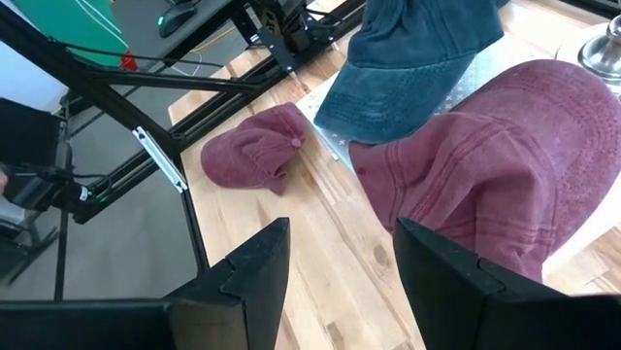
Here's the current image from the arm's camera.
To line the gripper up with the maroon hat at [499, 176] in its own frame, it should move 119 millimeters right and 22 millimeters down.
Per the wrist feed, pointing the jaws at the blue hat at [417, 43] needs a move up.
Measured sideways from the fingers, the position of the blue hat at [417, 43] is 90 millimeters right.
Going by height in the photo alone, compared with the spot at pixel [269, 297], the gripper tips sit higher.
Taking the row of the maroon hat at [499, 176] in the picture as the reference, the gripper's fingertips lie below it.
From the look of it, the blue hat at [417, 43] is 306 millimeters from the camera.
